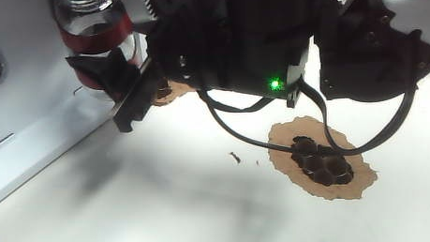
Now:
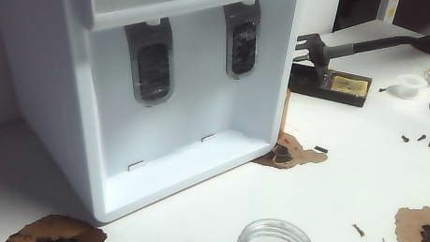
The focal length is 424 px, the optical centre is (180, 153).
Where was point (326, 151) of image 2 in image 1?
hidden
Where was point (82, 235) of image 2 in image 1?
out of view
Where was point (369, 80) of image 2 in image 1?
out of view
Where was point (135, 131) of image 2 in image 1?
out of view
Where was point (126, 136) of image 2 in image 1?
out of view
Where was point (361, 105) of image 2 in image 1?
hidden
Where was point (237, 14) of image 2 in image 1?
out of view
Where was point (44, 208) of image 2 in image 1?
out of view
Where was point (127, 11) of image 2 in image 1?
out of view
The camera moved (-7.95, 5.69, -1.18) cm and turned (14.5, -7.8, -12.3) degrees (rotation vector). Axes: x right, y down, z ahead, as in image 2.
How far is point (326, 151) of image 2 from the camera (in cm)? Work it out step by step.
Same point in image 1: hidden, so can't triangulate
Depth by eye ≈ 54.3 cm
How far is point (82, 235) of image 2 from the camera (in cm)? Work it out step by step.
Same point in image 1: out of view, so can't triangulate
Depth by eye ≈ 43.0 cm
